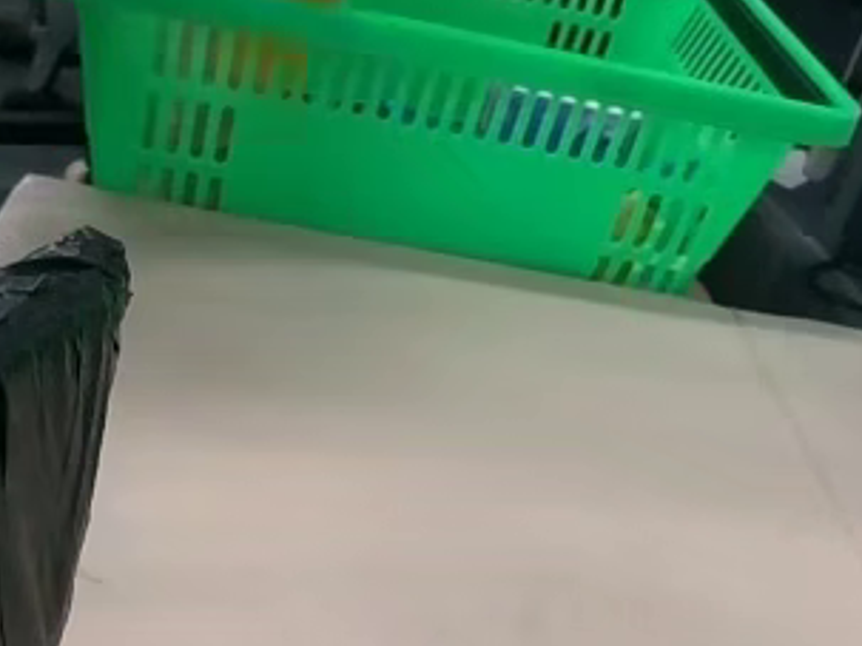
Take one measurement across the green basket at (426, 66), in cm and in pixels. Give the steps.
Physical size ≈ 37.5 cm
Edges: (79, 2), (845, 143)
Size in pixels = sqrt((845 - 79)^2 + (143 - 2)^2) = 779 px
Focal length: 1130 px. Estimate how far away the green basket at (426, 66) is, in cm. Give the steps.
Distance = focal length * physical size / size in pixels = 1130 * 37.5 / 779 = 54.4 cm
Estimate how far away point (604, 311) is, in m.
0.576
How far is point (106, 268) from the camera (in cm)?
9.7
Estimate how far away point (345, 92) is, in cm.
54.5
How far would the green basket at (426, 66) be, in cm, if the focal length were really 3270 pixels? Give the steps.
Distance = focal length * physical size / size in pixels = 3270 * 37.5 / 779 = 157.4 cm
